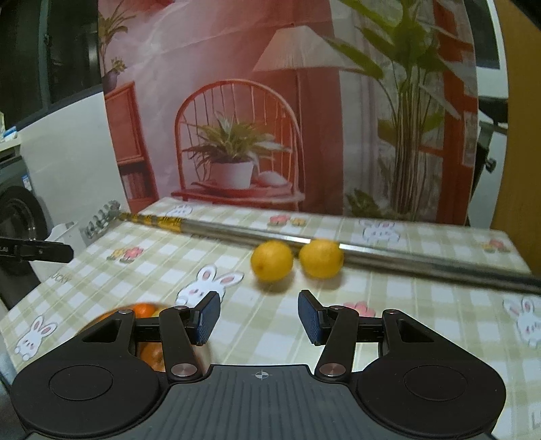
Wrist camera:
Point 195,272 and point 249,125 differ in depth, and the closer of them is point 195,272.
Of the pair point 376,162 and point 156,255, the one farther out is point 376,162.
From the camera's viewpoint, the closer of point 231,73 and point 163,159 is point 231,73.
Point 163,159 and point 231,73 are 38.8 cm apart.
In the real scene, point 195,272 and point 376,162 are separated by 53.0 cm, point to point.
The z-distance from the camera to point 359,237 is 43.0 cm.
